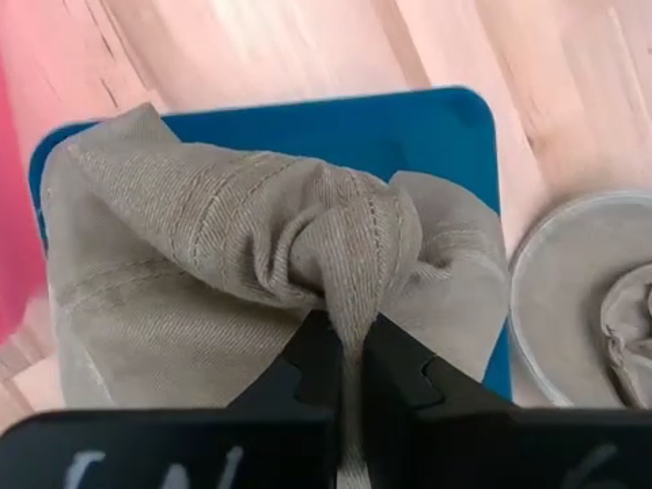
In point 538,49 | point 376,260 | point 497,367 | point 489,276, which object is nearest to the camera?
point 376,260

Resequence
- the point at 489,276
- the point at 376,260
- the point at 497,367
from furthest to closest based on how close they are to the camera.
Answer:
the point at 497,367 > the point at 489,276 > the point at 376,260

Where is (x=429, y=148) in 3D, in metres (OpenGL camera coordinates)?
(0.050, 0.046, -0.216)

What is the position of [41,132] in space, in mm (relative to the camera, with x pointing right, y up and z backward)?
(-137, 54, -204)

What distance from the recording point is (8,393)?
0.210 metres

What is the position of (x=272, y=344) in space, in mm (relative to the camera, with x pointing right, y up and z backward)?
(-12, -23, -99)

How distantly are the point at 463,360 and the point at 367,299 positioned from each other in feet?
0.131

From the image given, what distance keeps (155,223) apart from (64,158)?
0.042 metres

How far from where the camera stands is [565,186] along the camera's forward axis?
0.964 ft

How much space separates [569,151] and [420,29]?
0.127 metres

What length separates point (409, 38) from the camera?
9.95 inches

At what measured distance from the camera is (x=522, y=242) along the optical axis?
0.949ft

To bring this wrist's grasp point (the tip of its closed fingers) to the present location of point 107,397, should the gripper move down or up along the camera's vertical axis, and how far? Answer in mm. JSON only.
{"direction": "down", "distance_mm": 19}

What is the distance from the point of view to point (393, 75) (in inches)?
9.91

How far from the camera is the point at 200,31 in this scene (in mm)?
220

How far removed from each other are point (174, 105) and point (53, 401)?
16.4 centimetres

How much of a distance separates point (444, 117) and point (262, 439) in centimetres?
19.3

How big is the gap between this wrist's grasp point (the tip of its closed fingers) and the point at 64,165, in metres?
0.089

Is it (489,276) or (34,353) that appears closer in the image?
(489,276)

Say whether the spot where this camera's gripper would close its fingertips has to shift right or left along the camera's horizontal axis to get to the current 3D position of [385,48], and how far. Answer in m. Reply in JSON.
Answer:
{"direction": "right", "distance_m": 0.028}

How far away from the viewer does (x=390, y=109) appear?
0.624ft

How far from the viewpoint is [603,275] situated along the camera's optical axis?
295 mm

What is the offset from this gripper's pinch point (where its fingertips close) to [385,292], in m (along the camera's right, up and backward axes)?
(0.008, 0.010, 0.015)

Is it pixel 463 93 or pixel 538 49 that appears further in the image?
pixel 538 49

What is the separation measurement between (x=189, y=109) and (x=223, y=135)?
4.3cm

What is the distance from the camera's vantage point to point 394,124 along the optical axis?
200mm
